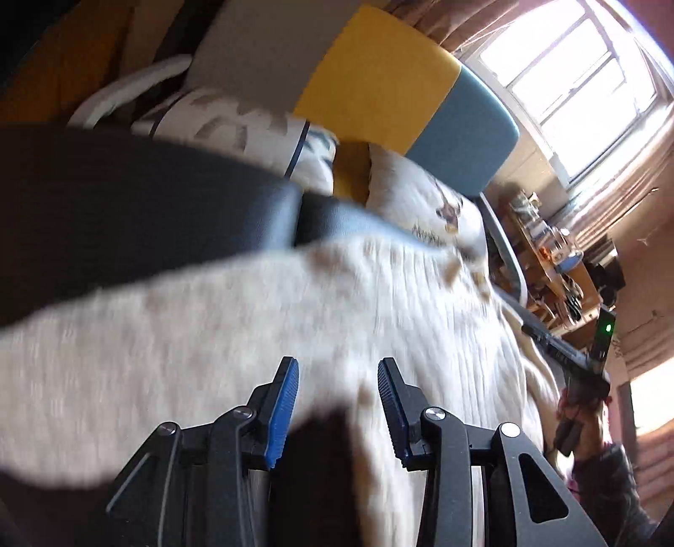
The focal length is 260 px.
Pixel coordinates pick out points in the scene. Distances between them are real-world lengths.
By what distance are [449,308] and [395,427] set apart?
23.6cm

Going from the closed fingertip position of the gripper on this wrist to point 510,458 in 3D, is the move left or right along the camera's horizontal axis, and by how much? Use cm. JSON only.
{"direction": "right", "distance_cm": 4.9}

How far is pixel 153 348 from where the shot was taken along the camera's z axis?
122mm

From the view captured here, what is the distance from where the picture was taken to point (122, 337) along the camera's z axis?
0.11 meters

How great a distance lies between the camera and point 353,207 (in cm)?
32.2

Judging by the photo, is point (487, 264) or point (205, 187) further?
point (487, 264)

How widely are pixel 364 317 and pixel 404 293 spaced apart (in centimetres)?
6.4

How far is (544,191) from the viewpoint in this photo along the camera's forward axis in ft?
3.59

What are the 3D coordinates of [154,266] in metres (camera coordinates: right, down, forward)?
(-0.139, -0.021, 0.162)

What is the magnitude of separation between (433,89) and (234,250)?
0.79m

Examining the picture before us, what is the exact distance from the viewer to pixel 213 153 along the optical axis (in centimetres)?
24.6

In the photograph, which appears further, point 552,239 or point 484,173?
point 552,239

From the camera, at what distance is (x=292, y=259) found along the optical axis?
20.7 cm

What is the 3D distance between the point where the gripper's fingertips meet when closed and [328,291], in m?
0.09

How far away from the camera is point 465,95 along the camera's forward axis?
1.882ft

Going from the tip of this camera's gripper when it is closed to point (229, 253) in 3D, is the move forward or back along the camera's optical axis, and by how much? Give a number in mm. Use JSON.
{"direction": "forward", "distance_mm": 71}

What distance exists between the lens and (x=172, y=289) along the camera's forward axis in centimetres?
14.7

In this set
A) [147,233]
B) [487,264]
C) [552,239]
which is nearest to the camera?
[147,233]

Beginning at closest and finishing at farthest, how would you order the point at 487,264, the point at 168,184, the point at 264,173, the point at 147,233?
1. the point at 147,233
2. the point at 168,184
3. the point at 264,173
4. the point at 487,264

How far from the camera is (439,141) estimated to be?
2.292 ft

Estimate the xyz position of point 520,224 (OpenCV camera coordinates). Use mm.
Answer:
(925, -353, 1022)

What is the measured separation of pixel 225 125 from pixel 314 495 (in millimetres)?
591

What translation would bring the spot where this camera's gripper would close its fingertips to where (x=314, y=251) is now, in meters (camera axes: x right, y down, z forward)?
(-0.018, -0.071, 0.090)

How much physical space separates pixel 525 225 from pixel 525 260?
0.19 metres

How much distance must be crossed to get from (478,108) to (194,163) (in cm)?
89.0

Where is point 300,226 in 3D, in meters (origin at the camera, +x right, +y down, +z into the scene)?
(-0.038, -0.071, 0.264)

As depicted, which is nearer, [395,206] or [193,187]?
[193,187]
